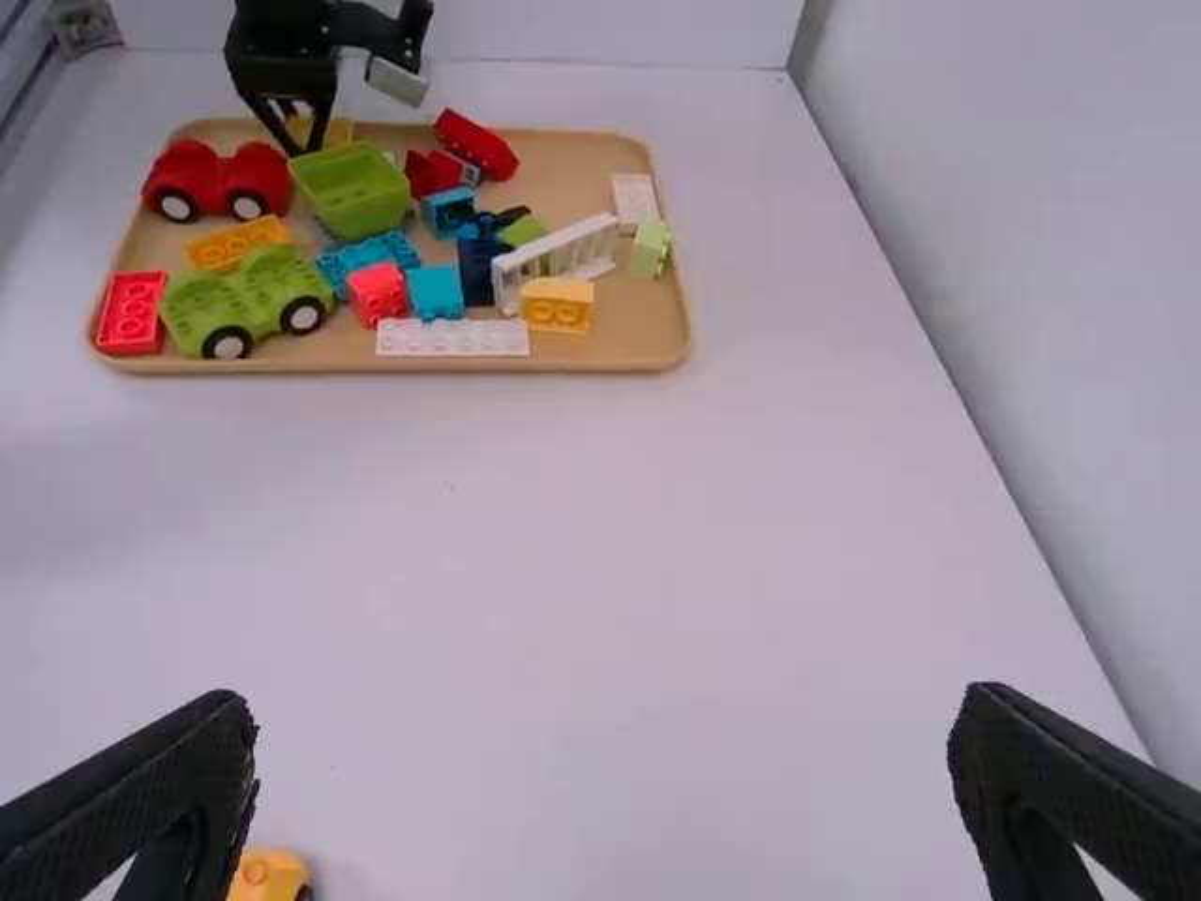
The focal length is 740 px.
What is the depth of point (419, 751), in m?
0.337
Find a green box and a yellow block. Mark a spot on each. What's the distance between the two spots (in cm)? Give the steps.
Green box: pixel (357, 188), depth ≈ 52.4 cm
Yellow block: pixel (218, 252), depth ≈ 47.7 cm
Offset in the image plane ≈ 9.5 cm
Depth offset = 52.4 − 47.7 = 4.7 cm
Straight-line distance = √(offset in the image plane² + depth offset²) = √(9.5² + 4.7²) = 10.6 cm
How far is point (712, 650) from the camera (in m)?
0.382
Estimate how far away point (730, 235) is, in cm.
58.6
